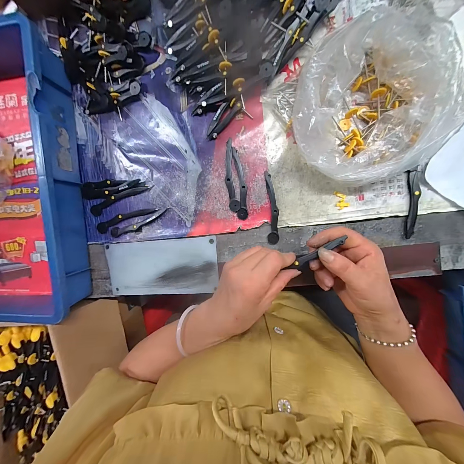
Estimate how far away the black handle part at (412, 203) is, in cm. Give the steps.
Edge pixels: (415, 168), (411, 237)
Actual size ≈ 9.8 cm
Apparent size = √((415 − 411)² + (237 − 168)²) = 69 px
Focal length ≈ 210 px
Distance from the camera = focal length × actual size ÷ apparent size = 210 × 9.8 ÷ 69 = 29.8 cm
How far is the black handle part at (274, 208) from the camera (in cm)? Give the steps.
Edge pixels: (269, 173), (272, 245)
Actual size ≈ 11.3 cm
Apparent size = √((272 − 269)² + (245 − 173)²) = 72 px
Distance from the camera = focal length × actual size ÷ apparent size = 210 × 11.3 ÷ 72 = 33.0 cm
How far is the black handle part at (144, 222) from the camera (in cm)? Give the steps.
Edge pixels: (110, 232), (168, 209)
Actual size ≈ 10.8 cm
Apparent size = √((168 − 110)² + (232 − 209)²) = 62 px
Distance from the camera = focal length × actual size ÷ apparent size = 210 × 10.8 ÷ 62 = 36.6 cm
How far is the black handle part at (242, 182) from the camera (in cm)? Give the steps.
Edge pixels: (237, 150), (242, 220)
Actual size ≈ 11.1 cm
Apparent size = √((242 − 237)² + (220 − 150)²) = 70 px
Distance from the camera = focal length × actual size ÷ apparent size = 210 × 11.1 ÷ 70 = 33.3 cm
